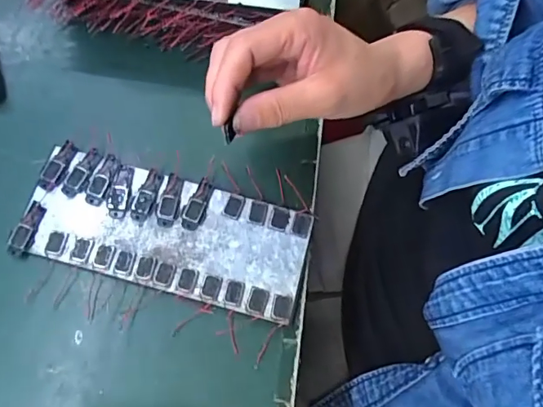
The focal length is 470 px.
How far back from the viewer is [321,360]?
19.40 inches

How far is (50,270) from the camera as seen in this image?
1.078ft

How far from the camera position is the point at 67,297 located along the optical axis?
1.063 feet

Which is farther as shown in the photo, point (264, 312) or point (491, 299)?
point (264, 312)

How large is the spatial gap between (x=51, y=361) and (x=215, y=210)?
15.0 cm

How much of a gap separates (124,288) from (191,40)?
0.194 m

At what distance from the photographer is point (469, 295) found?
285 millimetres

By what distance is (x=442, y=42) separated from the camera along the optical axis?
32.3 centimetres

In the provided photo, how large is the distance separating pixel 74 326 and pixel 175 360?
0.074 m

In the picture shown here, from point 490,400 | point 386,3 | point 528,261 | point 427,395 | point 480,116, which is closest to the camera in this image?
point 528,261

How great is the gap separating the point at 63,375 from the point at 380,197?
1.014 ft

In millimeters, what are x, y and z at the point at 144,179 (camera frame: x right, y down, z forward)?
(-95, -19, 344)

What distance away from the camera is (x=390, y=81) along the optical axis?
0.998 feet

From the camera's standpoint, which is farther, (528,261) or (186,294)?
(186,294)

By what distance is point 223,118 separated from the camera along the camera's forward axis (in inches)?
10.12

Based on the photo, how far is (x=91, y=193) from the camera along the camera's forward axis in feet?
1.097

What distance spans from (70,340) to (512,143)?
301mm

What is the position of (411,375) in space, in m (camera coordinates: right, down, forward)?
(0.113, 0.139, 0.397)

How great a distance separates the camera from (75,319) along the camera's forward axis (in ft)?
1.049

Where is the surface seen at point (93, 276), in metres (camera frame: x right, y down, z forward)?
(-0.125, 0.051, 0.326)

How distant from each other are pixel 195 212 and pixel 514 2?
0.863ft

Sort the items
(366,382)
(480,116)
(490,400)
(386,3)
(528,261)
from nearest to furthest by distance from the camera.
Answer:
1. (528,261)
2. (490,400)
3. (480,116)
4. (366,382)
5. (386,3)

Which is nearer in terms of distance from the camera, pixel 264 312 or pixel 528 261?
pixel 528 261
